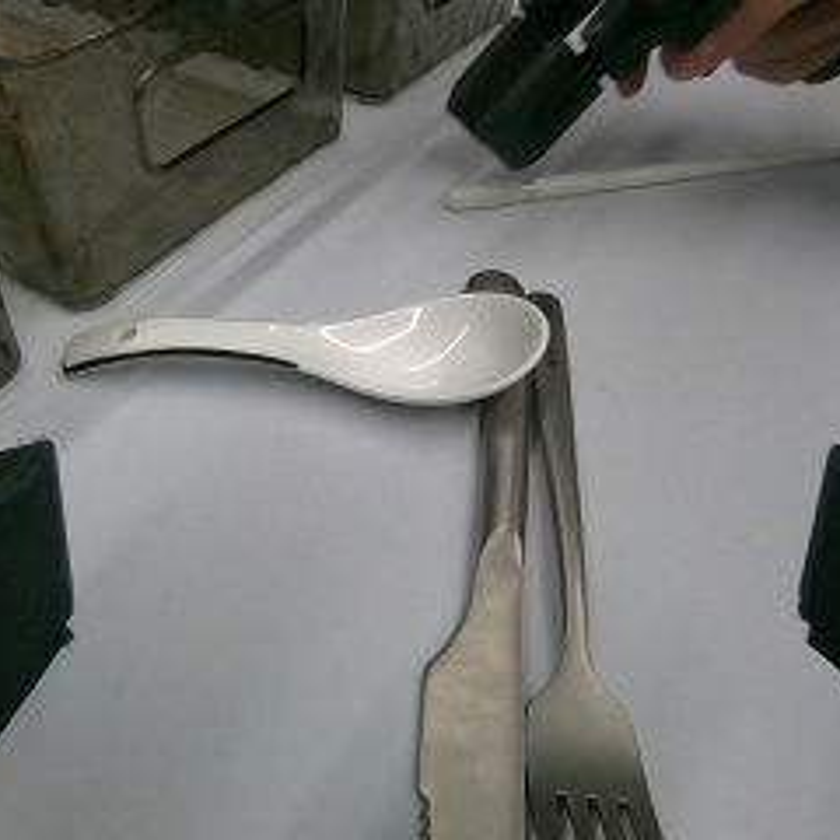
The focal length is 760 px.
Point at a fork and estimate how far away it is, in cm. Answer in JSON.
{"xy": [586, 775], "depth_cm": 14.4}
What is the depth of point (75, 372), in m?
0.216
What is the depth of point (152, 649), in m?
0.162
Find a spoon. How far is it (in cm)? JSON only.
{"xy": [442, 351], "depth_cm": 22.3}
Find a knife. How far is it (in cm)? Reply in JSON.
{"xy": [474, 778], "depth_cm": 14.6}
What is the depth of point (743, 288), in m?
0.262
